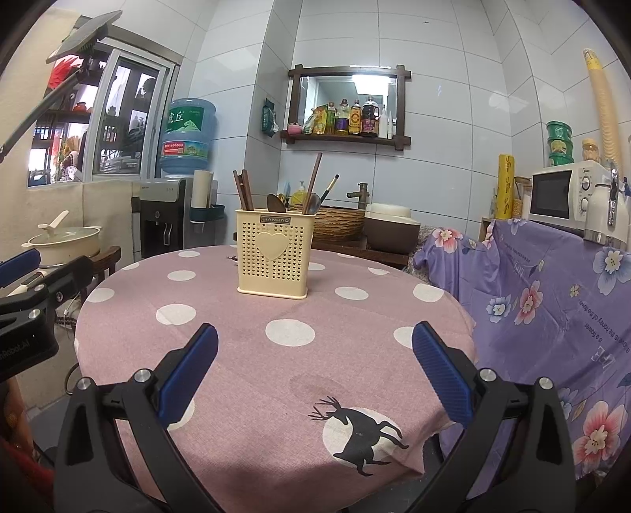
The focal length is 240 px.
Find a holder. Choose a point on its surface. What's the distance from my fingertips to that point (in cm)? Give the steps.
Where the fingertips would meet: pixel (316, 322), depth ≈ 12.9 cm
Holder: pixel (275, 255), depth ≈ 42.8 cm
Ahead = object depth − fingertip depth = 42.8 − 12.9 = 29.9 cm
Right of the fingertips ≈ -7.0 cm
Down from the fingertips ≈ -3.7 cm
Straight-line distance = √(ahead² + right² + down²) = √(29.9² + (-7.0)² + (-3.7)²) = 30.9 cm
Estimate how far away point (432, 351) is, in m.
0.086
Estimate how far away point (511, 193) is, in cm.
92.4
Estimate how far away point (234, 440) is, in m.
0.147
